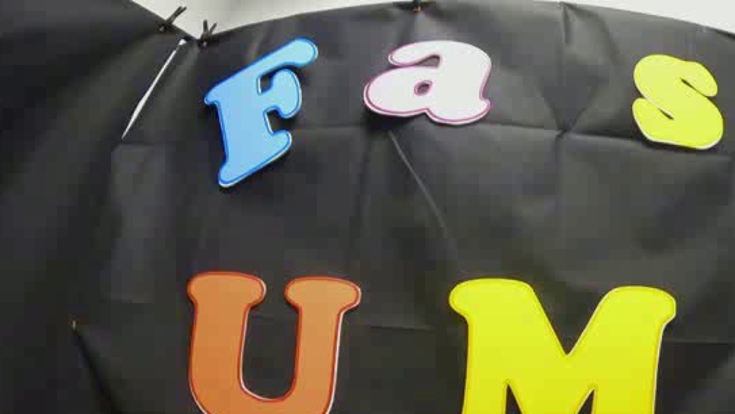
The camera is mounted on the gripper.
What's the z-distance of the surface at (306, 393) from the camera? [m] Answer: 0.598 m.
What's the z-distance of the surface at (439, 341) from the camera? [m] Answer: 0.576 m.
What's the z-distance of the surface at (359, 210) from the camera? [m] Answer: 0.700 m.
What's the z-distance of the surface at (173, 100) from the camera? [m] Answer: 0.934 m.
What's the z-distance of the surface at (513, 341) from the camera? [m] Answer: 0.541 m.
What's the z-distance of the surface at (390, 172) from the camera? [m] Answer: 0.710 m.
